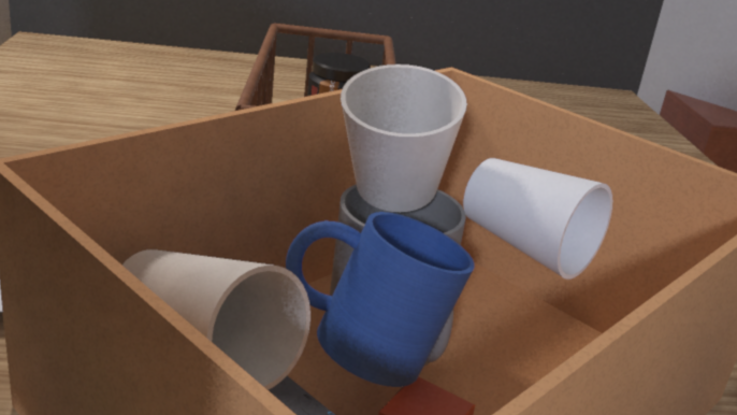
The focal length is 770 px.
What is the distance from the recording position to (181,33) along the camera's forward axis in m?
1.204

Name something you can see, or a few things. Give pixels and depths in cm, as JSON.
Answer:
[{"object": "mug", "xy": [386, 295], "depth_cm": 44.4}, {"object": "cup", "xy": [540, 213], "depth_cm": 49.4}]

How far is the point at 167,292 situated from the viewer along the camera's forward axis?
41.0cm

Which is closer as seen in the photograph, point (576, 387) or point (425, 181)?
point (576, 387)

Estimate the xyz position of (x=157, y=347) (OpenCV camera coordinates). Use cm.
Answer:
(-8.8, 5.8, 32.2)

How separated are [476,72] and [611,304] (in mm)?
710

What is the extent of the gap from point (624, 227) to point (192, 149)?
331mm

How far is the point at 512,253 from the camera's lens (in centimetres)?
67.9

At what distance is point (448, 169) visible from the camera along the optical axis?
2.319 ft

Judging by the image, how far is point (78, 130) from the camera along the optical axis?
0.881 m

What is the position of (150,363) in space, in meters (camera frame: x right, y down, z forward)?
(-0.093, 0.067, 0.331)

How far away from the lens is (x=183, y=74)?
1.098 m

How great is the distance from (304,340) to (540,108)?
1.005 feet

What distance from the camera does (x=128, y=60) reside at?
1.125 m

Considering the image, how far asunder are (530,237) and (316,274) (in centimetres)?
21.5

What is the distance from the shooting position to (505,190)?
0.517 meters

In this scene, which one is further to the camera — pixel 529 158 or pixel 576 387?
pixel 529 158
